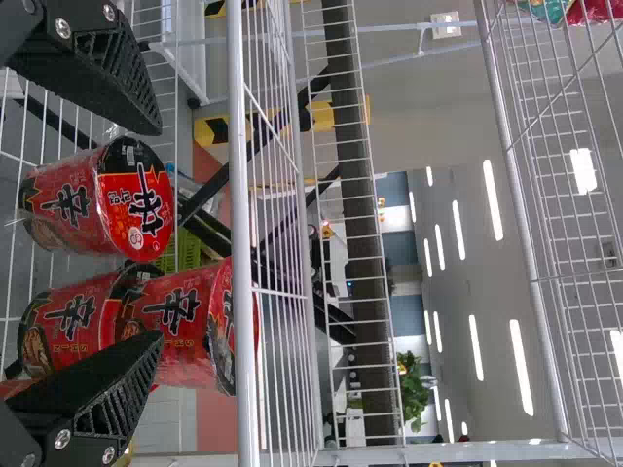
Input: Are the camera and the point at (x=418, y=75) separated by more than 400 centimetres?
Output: No.
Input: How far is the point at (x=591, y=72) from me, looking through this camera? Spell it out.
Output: One hundred forty-eight centimetres.
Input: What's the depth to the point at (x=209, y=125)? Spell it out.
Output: One hundred seventy-one centimetres.
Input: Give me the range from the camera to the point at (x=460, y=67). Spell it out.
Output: One hundred fifty-eight centimetres.
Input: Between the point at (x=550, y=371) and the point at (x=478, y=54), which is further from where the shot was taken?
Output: The point at (x=478, y=54).
